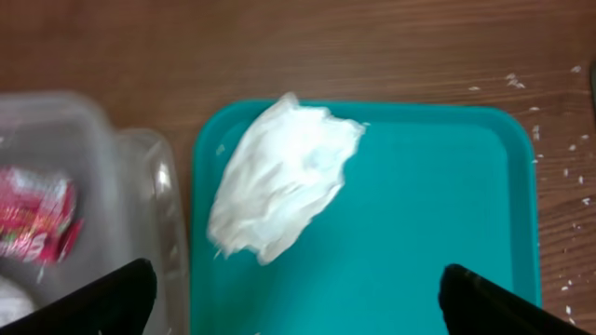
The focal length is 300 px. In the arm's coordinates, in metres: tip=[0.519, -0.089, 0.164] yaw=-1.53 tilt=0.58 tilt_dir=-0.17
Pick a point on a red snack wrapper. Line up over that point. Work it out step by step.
Red snack wrapper: pixel (40, 231)
Where the gripper would land: (273, 233)
Offset right in the picture ≈ -0.170 m
Offset up in the picture ≈ 0.000 m
Picture right, in the arm's axes = (cos(yaw), sin(yaw)) = (cos(-1.53), sin(-1.53)) = (0.041, -0.999)
Picture up, in the arm's axes = (-sin(yaw), cos(yaw)) = (0.999, 0.041)
Move = offset right × picture right + offset up × picture up = -0.170 × (0.041, -0.999) + 0.000 × (0.999, 0.041) = (-0.007, 0.170) m
Goal = tip + move = (0.519, -0.089) + (-0.007, 0.170) = (0.512, 0.081) m
Length of the move = √((-0.007)² + 0.170²) = 0.170 m
Lined up already (within 0.02 m)? 0.170 ≥ 0.02, so no
